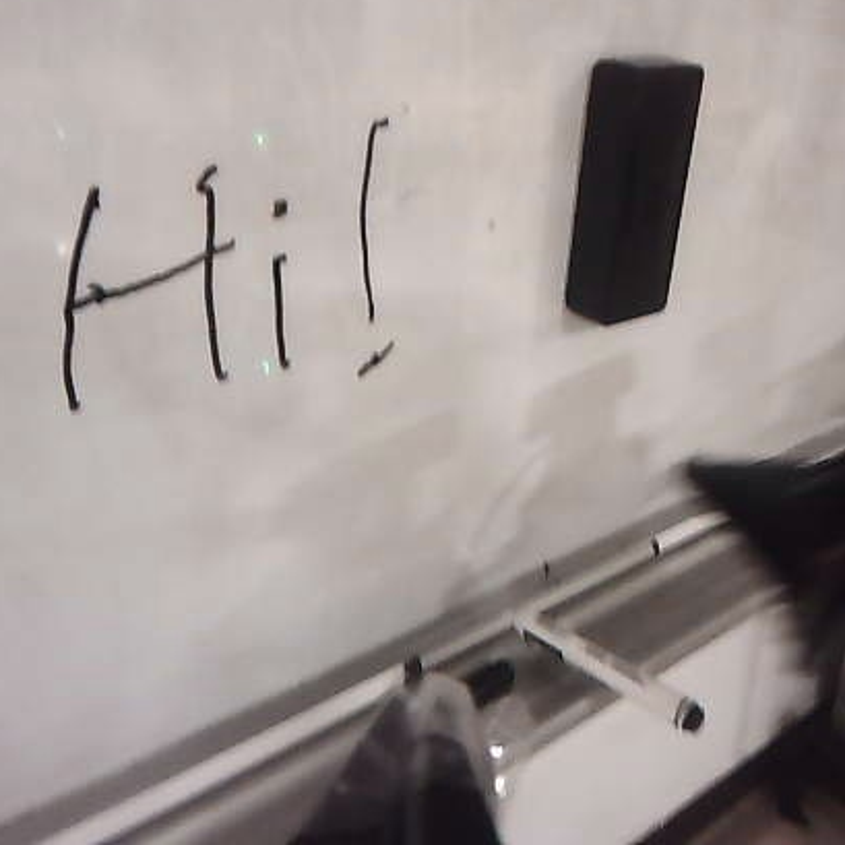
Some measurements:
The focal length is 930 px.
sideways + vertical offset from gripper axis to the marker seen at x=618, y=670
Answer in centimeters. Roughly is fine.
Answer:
It's 7 centimeters to the right and 31 centimeters down.
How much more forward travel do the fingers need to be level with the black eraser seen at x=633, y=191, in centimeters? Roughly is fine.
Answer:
Roughly 35 centimeters.
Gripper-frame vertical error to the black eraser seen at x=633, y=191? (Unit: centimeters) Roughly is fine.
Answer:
You'd move 6 centimeters down.
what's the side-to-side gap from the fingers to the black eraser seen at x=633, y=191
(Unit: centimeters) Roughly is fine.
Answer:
That's 7 centimeters to the right.
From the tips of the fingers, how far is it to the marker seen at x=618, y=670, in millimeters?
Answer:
Approximately 431 millimeters.
